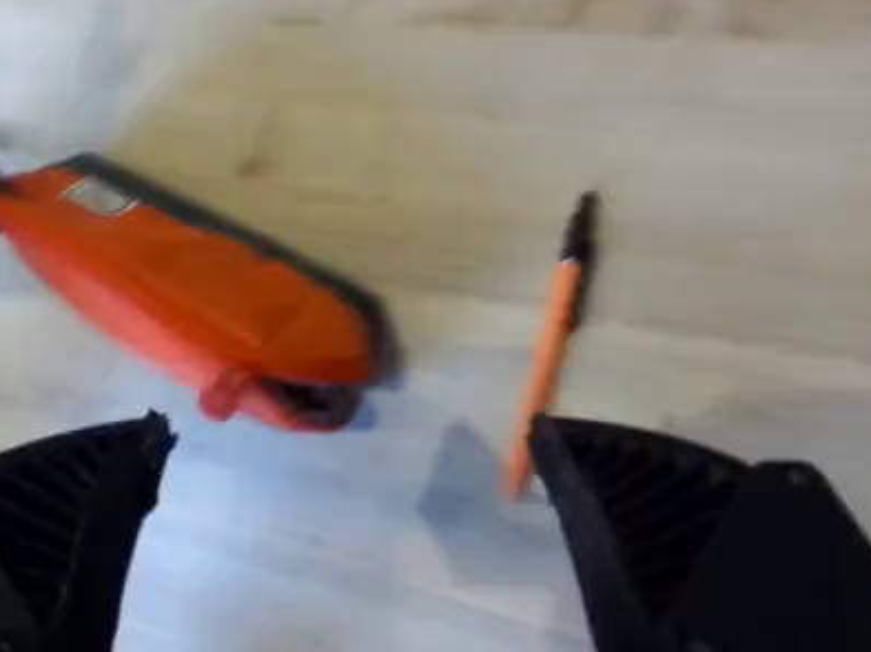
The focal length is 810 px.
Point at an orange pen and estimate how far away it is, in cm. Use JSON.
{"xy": [581, 236], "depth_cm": 37.6}
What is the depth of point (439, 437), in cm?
40.1
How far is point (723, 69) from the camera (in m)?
0.369
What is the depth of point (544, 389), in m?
0.378
